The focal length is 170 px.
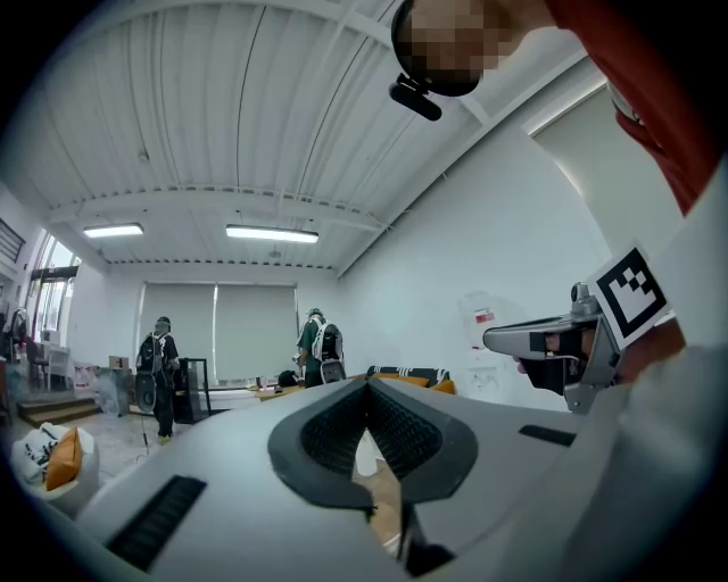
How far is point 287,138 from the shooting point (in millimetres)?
1229

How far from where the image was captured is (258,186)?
1672 millimetres

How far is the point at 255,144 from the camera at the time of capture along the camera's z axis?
1.194 meters
